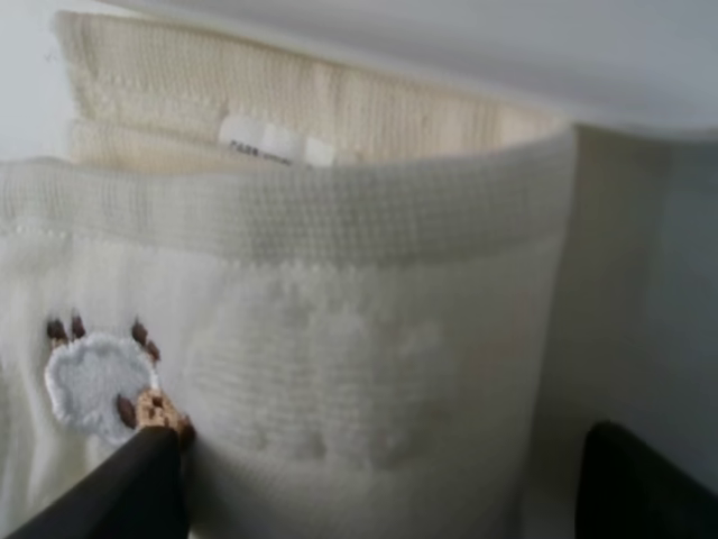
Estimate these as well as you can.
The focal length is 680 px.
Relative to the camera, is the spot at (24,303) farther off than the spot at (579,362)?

Yep.

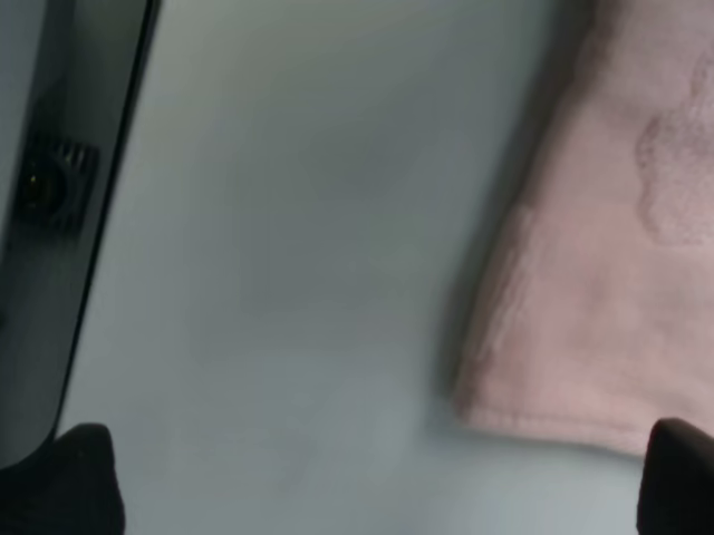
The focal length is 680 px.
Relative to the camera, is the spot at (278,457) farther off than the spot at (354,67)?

Yep.

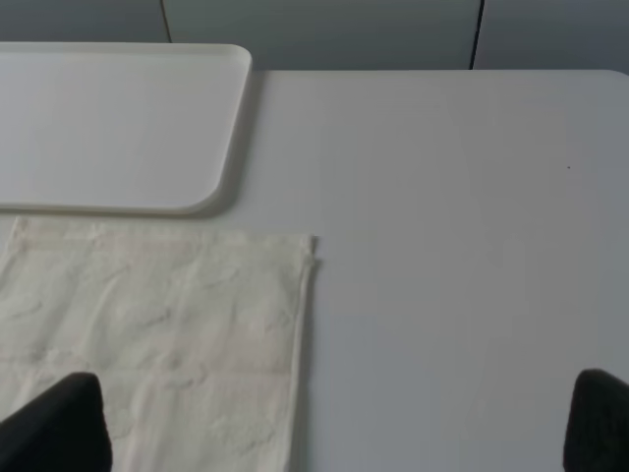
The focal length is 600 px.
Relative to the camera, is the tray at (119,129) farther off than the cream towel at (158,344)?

Yep.

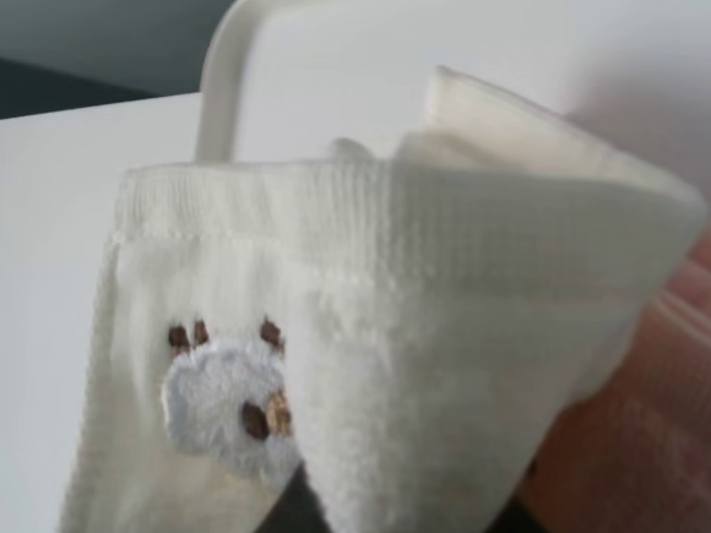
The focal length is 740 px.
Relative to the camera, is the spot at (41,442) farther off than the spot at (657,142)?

Yep.

